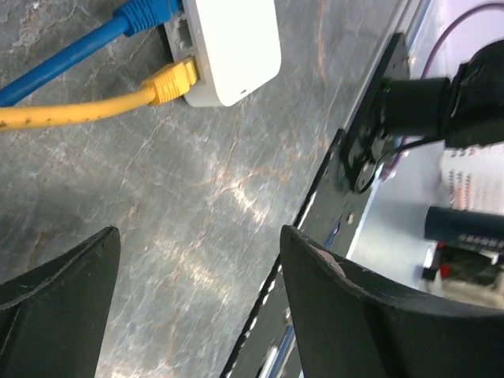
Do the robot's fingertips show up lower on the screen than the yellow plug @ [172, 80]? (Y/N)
Y.
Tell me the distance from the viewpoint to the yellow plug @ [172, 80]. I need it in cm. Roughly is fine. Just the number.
15
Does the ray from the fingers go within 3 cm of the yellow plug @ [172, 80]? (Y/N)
N.
